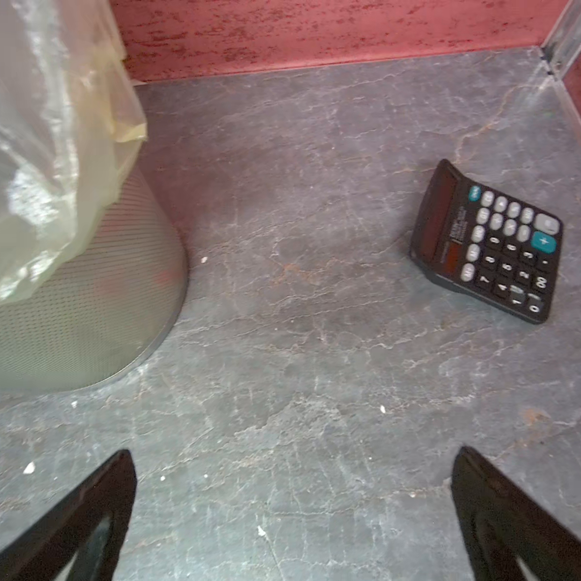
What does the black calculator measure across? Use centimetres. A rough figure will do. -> 14
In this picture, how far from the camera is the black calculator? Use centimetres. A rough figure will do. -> 32
